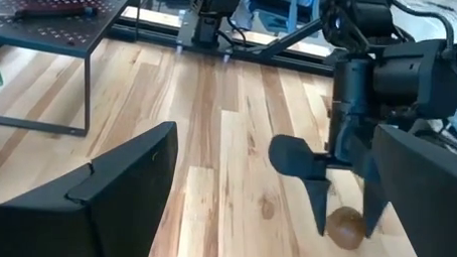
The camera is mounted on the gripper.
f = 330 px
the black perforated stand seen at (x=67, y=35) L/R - Left.
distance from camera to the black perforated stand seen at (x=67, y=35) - 41 centimetres.
